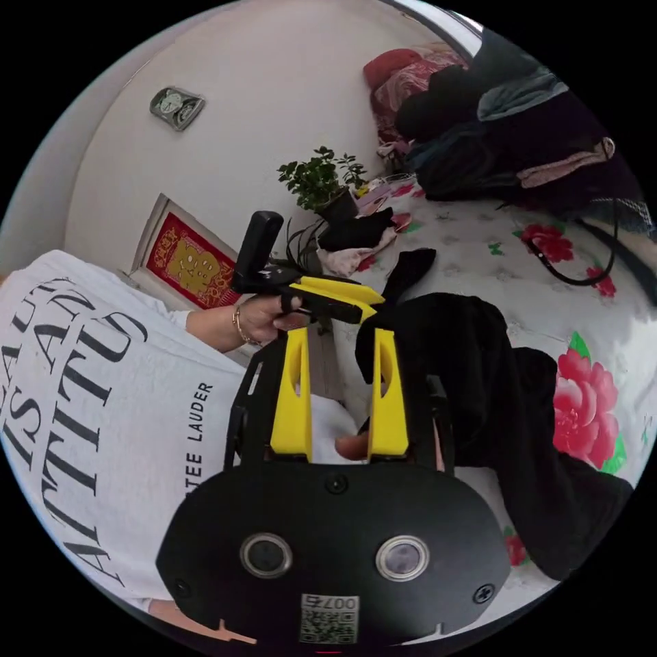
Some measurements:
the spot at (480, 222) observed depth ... 39.4 cm
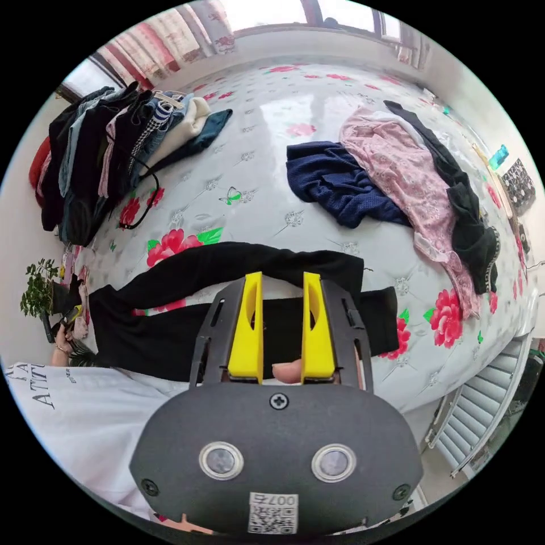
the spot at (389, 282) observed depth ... 26.0 cm
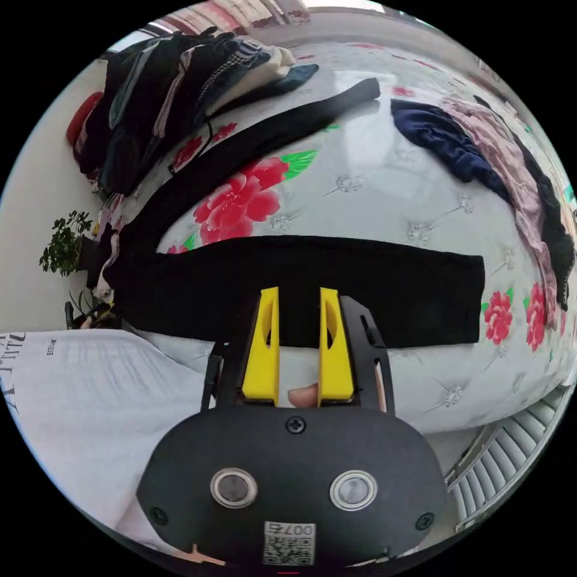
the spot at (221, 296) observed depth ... 27.1 cm
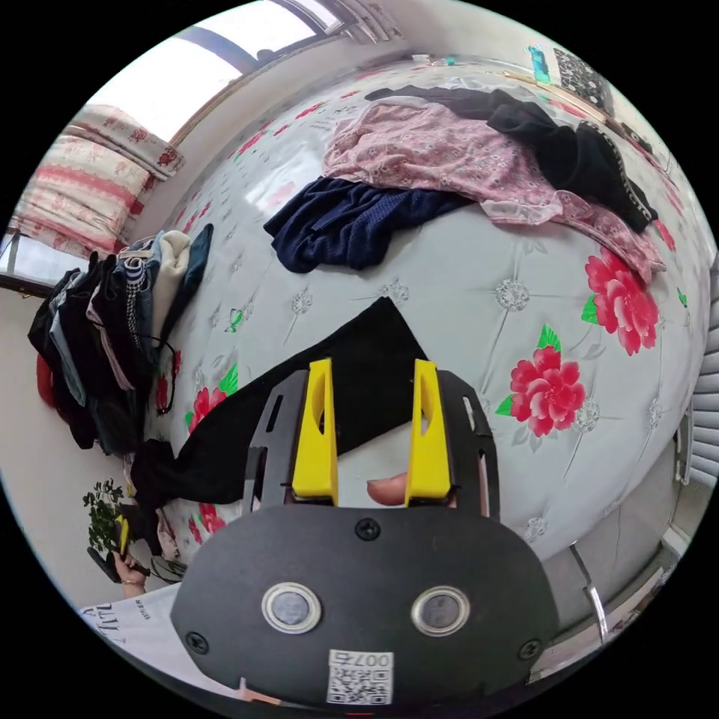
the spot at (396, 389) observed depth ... 21.1 cm
